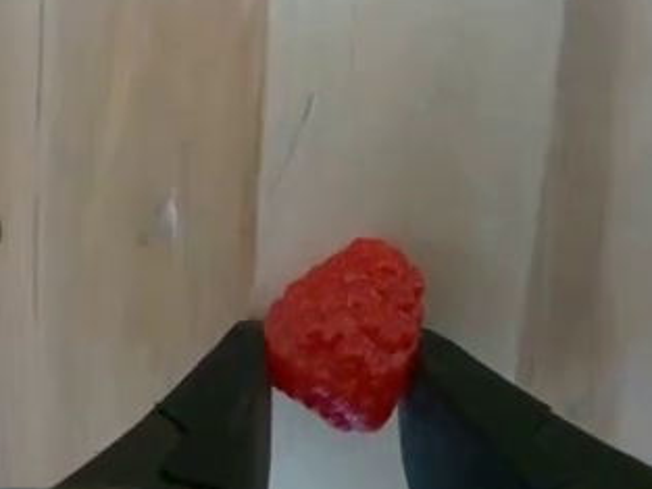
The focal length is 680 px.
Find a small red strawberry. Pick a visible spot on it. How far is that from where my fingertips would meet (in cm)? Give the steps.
Where the fingertips would meet: pixel (333, 353), depth ≈ 11.0 cm
Small red strawberry: pixel (342, 333), depth ≈ 9.4 cm
Forward = object depth − fingertip depth = 9.4 − 11.0 = -1.6 cm
Right of the fingertips ≈ 0.0 cm
Down from the fingertips ≈ -0.5 cm
Distance = √(forward² + right² + down²) = √((-1.6)² + 0.0² + (-0.5)²) = 1.7 cm
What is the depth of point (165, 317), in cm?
10.7
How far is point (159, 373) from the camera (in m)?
0.109
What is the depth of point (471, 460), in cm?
7.2
